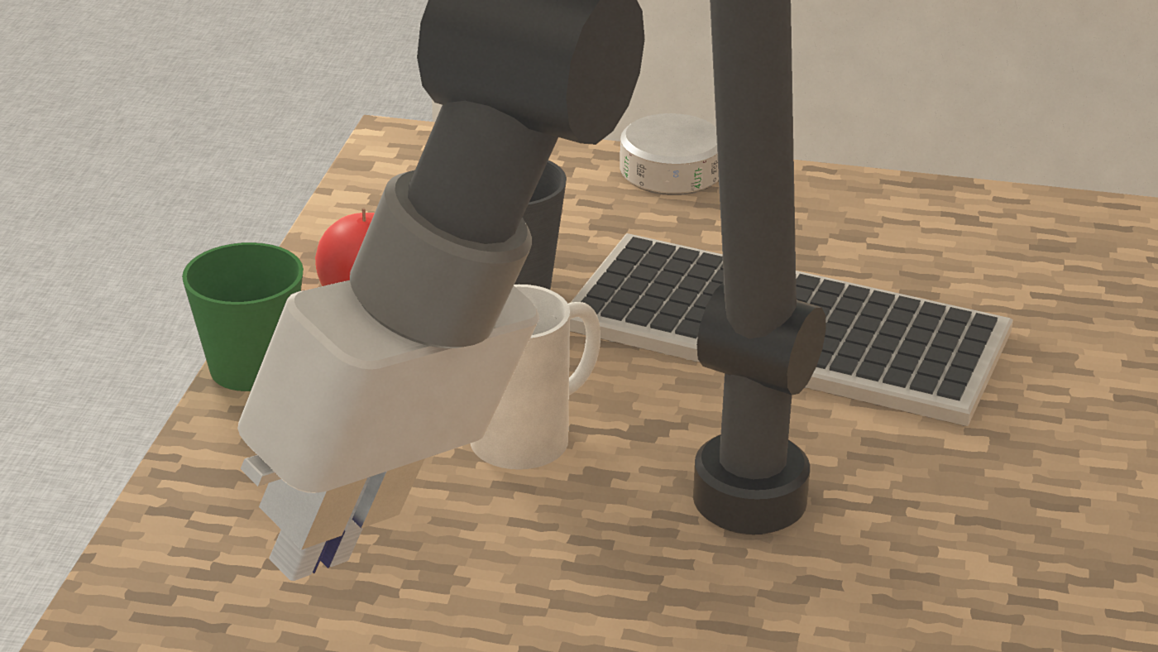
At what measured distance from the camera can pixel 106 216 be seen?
3.128m

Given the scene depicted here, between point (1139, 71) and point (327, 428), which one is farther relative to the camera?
point (1139, 71)

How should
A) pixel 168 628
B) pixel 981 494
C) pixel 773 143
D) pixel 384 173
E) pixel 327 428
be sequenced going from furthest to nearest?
pixel 384 173, pixel 981 494, pixel 168 628, pixel 773 143, pixel 327 428

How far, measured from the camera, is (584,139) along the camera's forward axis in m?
0.712

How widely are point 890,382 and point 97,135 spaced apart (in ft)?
7.268

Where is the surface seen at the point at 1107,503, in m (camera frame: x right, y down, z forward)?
(0.339, 0.114, 1.321)

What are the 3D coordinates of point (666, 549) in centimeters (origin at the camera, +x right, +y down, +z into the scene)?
(5.4, 13.9, 127.5)

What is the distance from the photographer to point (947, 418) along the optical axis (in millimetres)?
1391

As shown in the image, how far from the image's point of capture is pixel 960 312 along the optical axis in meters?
1.482

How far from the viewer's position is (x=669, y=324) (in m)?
1.462

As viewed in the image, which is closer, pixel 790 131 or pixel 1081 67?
pixel 790 131

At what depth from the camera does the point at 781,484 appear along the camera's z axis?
1275mm

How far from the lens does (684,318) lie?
147.2cm

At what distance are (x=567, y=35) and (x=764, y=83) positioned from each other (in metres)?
0.422

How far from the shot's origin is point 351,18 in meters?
3.753

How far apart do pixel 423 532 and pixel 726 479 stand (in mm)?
192

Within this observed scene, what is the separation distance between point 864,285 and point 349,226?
38.8 centimetres
